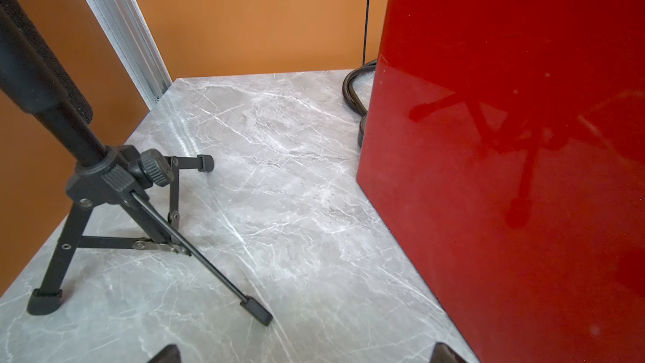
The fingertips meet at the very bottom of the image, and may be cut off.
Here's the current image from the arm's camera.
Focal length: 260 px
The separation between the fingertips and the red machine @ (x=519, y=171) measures 10.6 cm.
